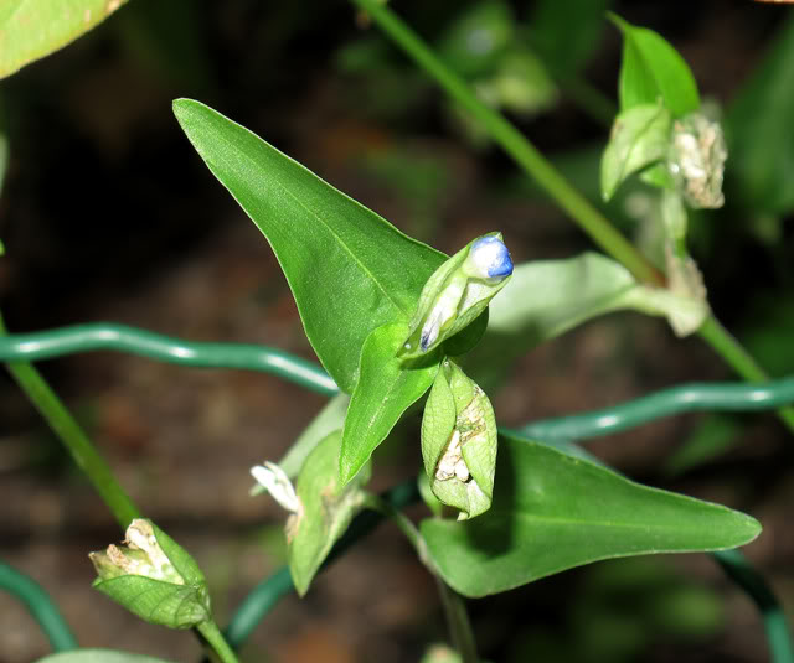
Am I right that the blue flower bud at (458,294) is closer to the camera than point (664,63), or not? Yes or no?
Yes.

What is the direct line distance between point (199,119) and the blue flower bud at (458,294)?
roughly 4.6 cm

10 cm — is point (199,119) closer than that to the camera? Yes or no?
No.

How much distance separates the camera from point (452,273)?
That's 22.2 cm.

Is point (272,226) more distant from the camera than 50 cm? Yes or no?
No.

